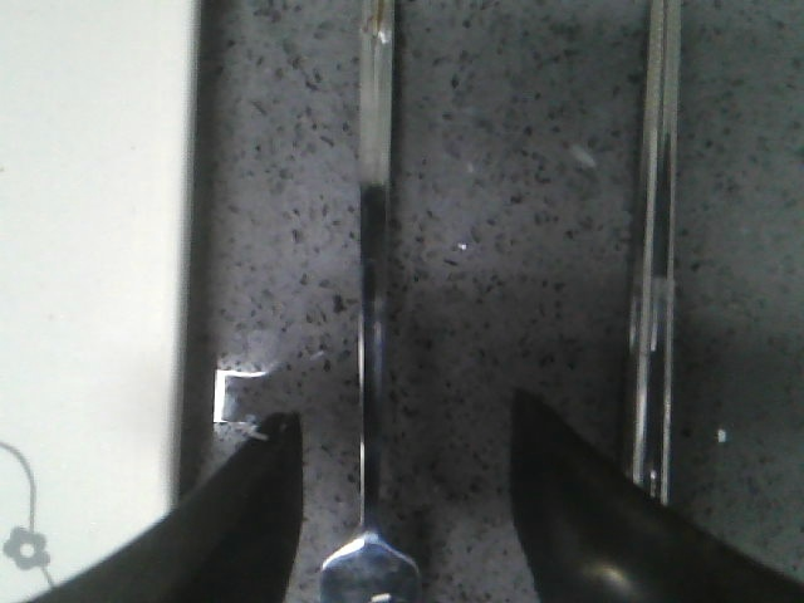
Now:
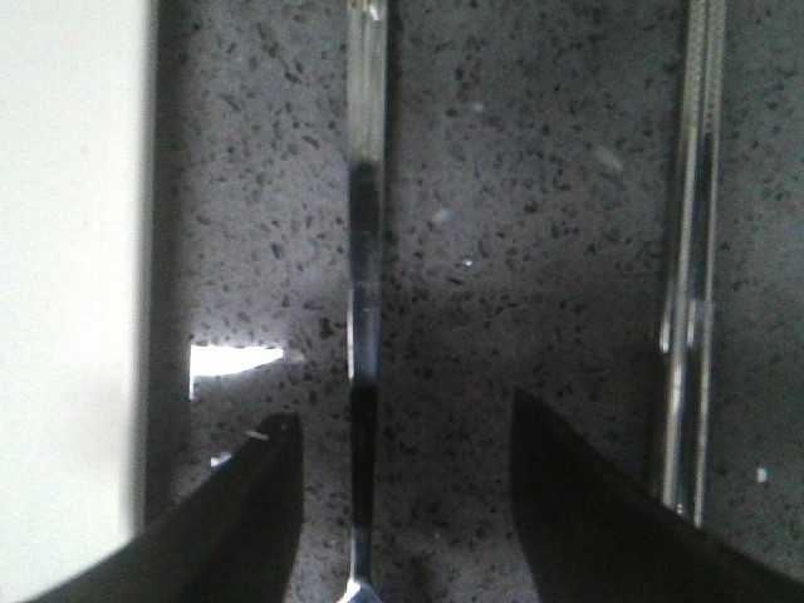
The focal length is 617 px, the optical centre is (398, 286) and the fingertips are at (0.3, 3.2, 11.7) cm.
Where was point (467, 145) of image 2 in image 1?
[462, 144]
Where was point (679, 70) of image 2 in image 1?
[641, 80]
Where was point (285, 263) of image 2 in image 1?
[304, 246]
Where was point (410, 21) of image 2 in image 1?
[412, 38]
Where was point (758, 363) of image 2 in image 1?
[715, 335]
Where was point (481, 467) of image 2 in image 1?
[474, 429]
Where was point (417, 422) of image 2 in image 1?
[417, 388]
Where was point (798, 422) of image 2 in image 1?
[754, 389]
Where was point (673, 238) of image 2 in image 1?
[639, 224]
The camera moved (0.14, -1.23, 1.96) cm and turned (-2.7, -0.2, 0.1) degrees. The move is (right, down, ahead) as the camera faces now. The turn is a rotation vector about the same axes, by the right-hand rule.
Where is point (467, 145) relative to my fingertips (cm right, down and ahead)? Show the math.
Same point in image 1: (462, 144)
Lens distortion: small
Without the rotation = (462, 144) rotated by (2.7, 0.2, -0.1) degrees = (465, 113)
Disparity in y = 113 - 145 = -32 px
Pixels from centre = 113 - 286 = -173 px
Depth = (focal length * move down - pixels from centre * move ahead) / disparity = (617 * (-1.23) - (-173) * 1.96) / (-32) = (-758.91 - (-339.08)) / (-32) = -419.83 / (-32) = 13.1 cm
Right of the camera = (x - centre x) * depth / focal length = (467 - 398) * 13.1 / 617 = 1.5 cm
Down from the camera = (y - centre y) * depth / focal length = (145 - 286) * 13.1 / 617 = -3.0 cm
Offset = (right, down, depth) - fingertips = (1.5, -3.0, 13.1) - (0.3, 3.2, 11.7) = (1.2, -6.2, 1.4) cm
Would closing now pinch that exact spot? no
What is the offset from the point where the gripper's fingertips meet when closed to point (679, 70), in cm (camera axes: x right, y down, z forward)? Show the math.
Same point in image 1: (641, 80)
Lens distortion: small
Without the rotation = (641, 80) rotated by (2.7, 0.2, -0.1) degrees = (647, 46)
Disparity in x = 647 - 679 = -32 px
Pixels from centre = 647 - 398 = 249 px
Depth = (focal length * move right - pixels from centre * move ahead) / disparity = (617 * 0.14 - 249 * 1.96) / (-32) = (86.38 - 488.04) / (-32) = -401.66 / (-32) = 12.6 cm
Right of the camera = (x - centre x) * depth / focal length = (679 - 398) * 12.6 / 617 = 5.7 cm
Down from the camera = (y - centre y) * depth / focal length = (70 - 286) * 12.6 / 617 = -4.4 cm
Offset = (right, down, depth) - fingertips = (5.7, -4.4, 12.6) - (0.3, 3.2, 11.7) = (5.4, -7.6, 0.9) cm
Would closing now pinch that exact spot? no
